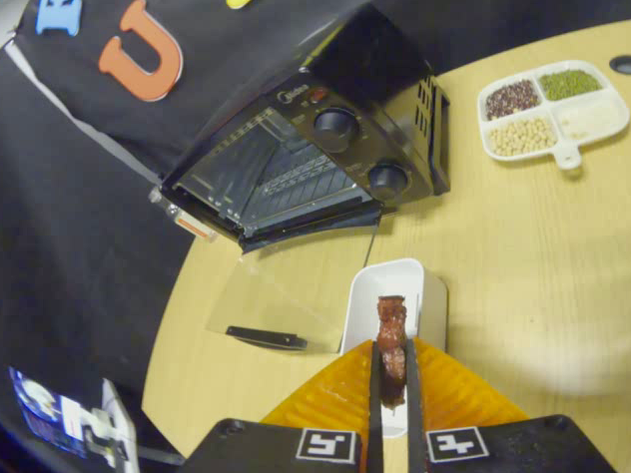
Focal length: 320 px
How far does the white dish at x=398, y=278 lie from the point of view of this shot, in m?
Its depth is about 0.269 metres.
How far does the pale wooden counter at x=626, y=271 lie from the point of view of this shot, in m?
Its depth is about 0.148 metres.
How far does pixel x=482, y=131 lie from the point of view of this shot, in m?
Its depth is about 0.312 metres.
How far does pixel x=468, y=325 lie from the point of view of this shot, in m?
Its depth is about 0.229 metres.
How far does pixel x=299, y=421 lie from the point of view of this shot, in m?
Its depth is about 0.085 metres.
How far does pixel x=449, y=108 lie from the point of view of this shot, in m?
Its depth is about 0.393 metres.
